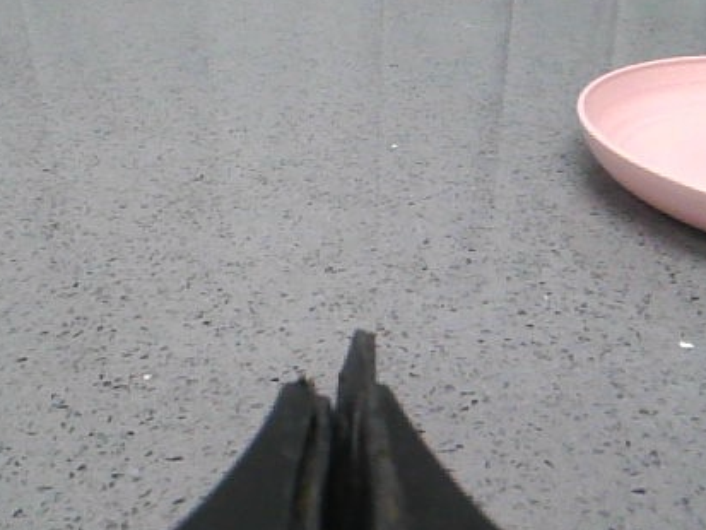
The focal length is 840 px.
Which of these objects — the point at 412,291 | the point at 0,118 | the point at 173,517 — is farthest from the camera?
the point at 0,118

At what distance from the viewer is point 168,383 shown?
0.235 m

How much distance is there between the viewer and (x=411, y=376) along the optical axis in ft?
0.784

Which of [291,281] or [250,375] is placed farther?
[291,281]

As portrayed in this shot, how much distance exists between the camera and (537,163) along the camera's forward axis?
1.229 feet

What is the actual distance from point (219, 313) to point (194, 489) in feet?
0.253

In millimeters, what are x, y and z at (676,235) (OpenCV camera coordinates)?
(120, -11, 314)

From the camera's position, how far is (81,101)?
1.477ft

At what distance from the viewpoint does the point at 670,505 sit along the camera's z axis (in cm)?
19.7

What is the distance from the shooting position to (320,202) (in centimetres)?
33.9

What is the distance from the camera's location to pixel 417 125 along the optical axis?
41.7 centimetres

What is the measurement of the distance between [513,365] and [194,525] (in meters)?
0.176

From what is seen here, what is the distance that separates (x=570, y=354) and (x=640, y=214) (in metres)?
0.104

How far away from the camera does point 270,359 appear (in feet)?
0.804

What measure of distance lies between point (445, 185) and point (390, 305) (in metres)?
0.098

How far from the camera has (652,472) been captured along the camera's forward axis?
0.677 feet

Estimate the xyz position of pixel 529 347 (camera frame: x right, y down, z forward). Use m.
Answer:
(0.053, 0.025, 0.251)

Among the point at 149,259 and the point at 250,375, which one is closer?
the point at 250,375

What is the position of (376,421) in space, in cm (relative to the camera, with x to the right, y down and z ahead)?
(0.3, 1.9, 10.4)

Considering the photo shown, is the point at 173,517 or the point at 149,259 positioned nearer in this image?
the point at 173,517

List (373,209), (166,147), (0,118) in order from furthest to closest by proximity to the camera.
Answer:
(0,118)
(166,147)
(373,209)

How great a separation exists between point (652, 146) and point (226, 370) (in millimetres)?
232
